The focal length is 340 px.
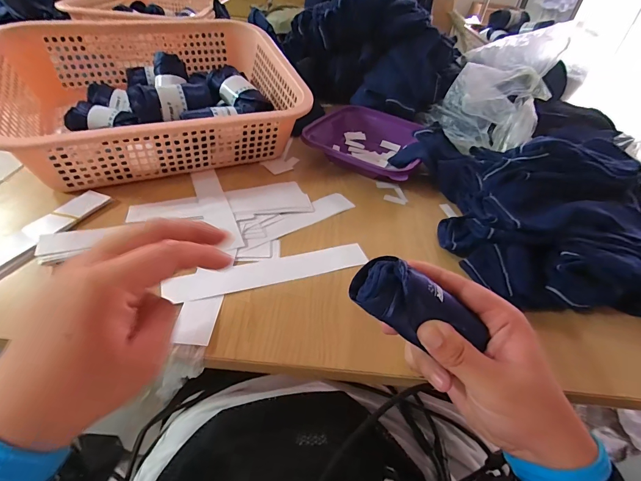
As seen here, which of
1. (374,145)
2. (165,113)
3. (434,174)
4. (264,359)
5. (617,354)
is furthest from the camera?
(374,145)

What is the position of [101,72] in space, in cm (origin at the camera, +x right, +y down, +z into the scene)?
(-35.4, -27.1, 55.2)

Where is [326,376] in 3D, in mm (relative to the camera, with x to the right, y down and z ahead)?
(5, 118, 297)

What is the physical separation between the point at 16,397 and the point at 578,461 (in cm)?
33.5

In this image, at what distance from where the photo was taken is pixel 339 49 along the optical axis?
2.134ft

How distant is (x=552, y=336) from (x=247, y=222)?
35.0 cm

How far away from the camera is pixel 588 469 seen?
22.2 cm

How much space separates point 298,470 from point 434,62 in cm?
66.9

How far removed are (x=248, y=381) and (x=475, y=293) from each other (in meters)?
0.282

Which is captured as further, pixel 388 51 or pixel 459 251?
pixel 388 51

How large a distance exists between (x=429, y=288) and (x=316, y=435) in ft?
0.527

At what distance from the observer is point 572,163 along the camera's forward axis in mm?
394

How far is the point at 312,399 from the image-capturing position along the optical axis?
0.340 meters

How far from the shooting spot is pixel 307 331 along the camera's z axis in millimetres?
320

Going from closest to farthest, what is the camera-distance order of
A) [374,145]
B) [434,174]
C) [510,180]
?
1. [510,180]
2. [434,174]
3. [374,145]

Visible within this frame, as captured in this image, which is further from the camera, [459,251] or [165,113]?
[165,113]

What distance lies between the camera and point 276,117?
1.499 ft

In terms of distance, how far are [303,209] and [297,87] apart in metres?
0.188

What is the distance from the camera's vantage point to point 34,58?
0.492m

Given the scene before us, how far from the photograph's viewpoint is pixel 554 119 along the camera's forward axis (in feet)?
1.880

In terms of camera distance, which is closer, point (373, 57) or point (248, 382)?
point (248, 382)

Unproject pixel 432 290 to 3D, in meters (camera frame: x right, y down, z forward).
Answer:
(0.077, 0.034, 0.234)

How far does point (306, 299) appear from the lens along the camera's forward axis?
0.348m
